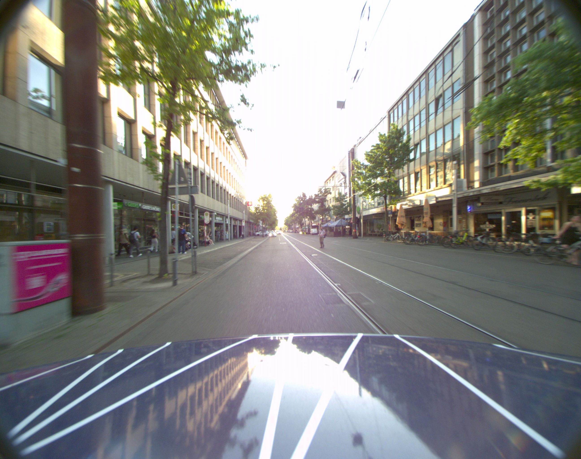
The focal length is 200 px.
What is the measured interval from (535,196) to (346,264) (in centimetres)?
1282

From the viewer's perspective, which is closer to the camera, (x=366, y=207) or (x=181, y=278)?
(x=181, y=278)

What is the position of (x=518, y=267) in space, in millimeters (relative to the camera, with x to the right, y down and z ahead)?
(8358, 1326, 7527)

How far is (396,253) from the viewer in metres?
12.6

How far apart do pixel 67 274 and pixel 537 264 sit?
13432 millimetres

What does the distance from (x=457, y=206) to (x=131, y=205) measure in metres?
20.2

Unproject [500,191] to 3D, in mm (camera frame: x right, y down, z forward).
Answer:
(11818, -2278, 11551)

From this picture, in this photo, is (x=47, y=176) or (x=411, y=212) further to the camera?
(x=411, y=212)

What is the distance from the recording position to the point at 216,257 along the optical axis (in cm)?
1325

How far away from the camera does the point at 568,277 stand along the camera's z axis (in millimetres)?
5987

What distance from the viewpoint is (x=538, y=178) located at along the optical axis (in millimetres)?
9850

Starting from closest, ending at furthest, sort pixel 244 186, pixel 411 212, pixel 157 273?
1. pixel 157 273
2. pixel 411 212
3. pixel 244 186

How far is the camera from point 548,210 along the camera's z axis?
11652 mm

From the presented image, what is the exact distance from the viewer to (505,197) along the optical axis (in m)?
13.8

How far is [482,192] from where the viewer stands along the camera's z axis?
495 inches

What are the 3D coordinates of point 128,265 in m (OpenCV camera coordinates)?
(-7.66, 1.60, 9.61)

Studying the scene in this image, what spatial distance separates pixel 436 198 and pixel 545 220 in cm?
575

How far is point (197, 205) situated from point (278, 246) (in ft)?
27.7

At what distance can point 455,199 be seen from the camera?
1404 centimetres

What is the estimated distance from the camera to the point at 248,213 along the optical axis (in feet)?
165

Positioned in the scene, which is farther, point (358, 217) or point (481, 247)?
point (358, 217)

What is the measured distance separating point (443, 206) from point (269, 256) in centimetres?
1710

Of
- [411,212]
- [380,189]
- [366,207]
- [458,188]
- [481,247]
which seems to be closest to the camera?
[481,247]
